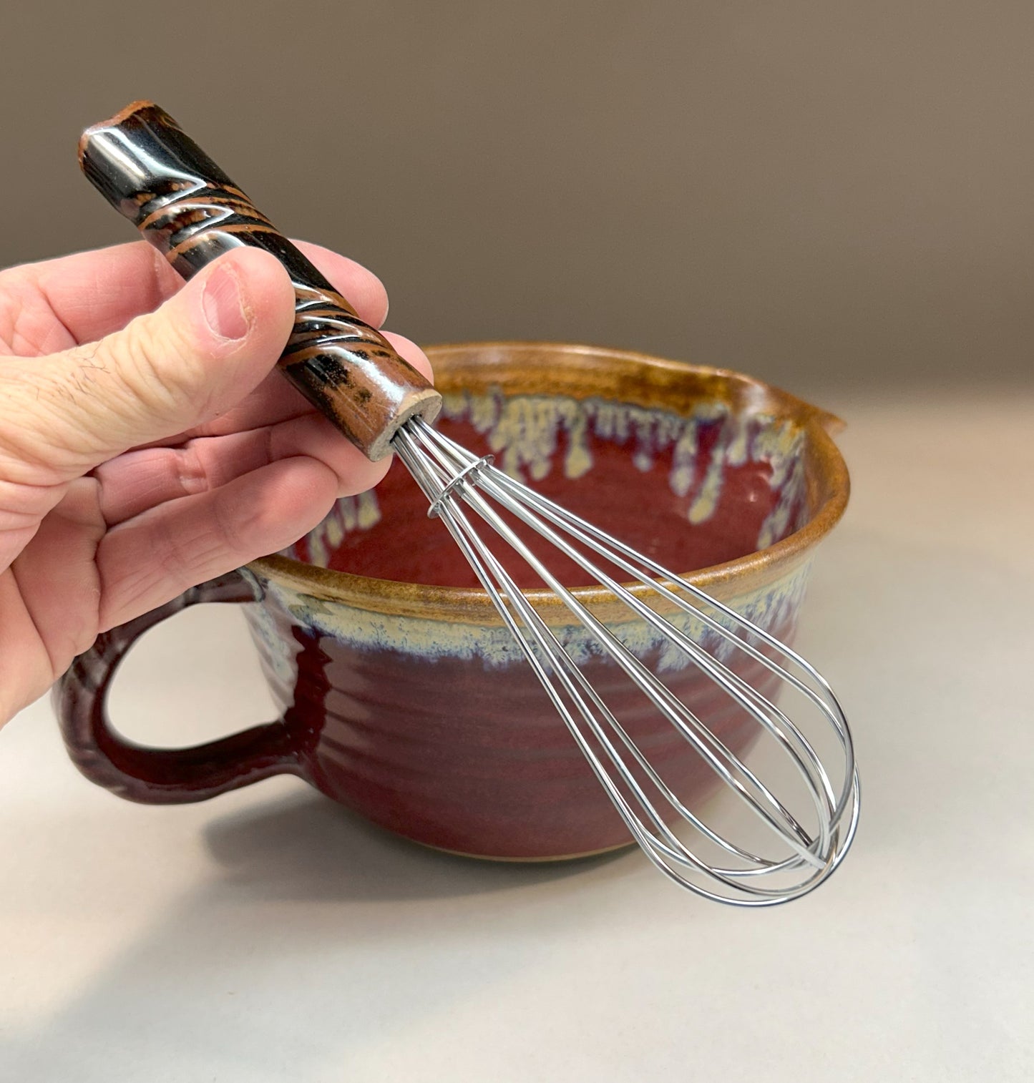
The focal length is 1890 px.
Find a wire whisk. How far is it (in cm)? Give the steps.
Location: (502, 503)
Edge pixels: (111, 118), (833, 865)
Span in the image = √((833 − 111)² + (865 − 118)²) = 1039 px
Real span ≈ 21.5 cm
Depth = focal length × real span / span in the image = 1890 × 21.5 / 1039 = 39.1 cm
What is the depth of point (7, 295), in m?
0.455
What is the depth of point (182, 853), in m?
0.484
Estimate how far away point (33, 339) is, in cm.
45.8
